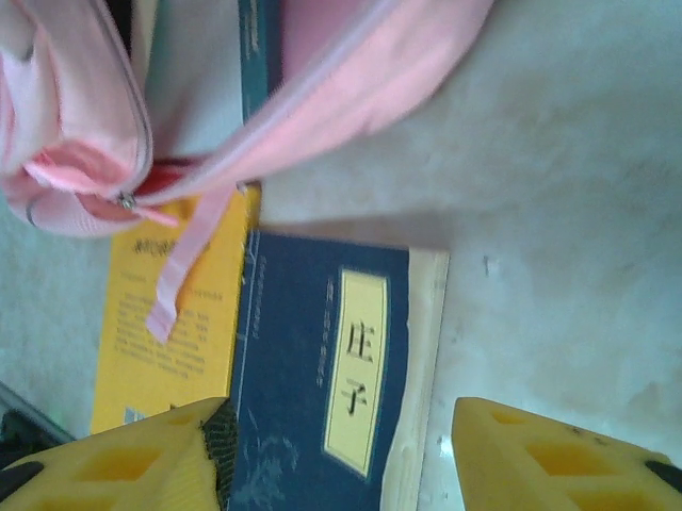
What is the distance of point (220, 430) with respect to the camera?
8.4 cm

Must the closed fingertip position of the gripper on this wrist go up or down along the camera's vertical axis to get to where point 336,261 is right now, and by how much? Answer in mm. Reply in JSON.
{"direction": "up", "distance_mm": 35}

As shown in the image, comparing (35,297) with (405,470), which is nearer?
(405,470)

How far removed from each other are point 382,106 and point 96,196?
191mm

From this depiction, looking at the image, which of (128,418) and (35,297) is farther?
(35,297)

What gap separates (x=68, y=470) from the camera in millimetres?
63

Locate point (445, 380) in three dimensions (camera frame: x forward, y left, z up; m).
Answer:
(0.204, -0.051, -0.059)

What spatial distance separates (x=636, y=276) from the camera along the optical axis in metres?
0.16

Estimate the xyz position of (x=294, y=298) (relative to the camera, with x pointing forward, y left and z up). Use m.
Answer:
(0.235, 0.026, -0.022)

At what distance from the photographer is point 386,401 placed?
0.626 ft

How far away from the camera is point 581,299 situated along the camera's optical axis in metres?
0.17

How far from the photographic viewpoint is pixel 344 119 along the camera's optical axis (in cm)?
19.0

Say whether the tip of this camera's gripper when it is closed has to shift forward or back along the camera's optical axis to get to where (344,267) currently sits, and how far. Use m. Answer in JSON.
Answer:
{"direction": "forward", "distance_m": 0.116}

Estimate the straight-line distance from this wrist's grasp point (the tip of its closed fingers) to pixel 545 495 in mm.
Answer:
46

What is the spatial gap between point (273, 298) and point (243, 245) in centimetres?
4.3

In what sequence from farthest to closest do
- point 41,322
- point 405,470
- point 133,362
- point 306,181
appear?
point 41,322
point 133,362
point 306,181
point 405,470

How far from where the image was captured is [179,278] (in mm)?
285

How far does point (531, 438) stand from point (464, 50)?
0.17 metres

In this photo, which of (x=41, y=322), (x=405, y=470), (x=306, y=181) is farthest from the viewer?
(x=41, y=322)

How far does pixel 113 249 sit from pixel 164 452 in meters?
0.31

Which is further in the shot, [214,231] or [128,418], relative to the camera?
[128,418]

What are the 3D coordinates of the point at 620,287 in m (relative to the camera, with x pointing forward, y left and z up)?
(0.166, -0.112, -0.011)

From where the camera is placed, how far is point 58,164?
0.788 ft

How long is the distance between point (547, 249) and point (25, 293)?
1.734 ft

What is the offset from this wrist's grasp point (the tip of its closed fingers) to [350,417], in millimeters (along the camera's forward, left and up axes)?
(110, -4, -42)

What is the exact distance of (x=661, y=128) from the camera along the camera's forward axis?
6.36 inches

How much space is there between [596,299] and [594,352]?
2.2 centimetres
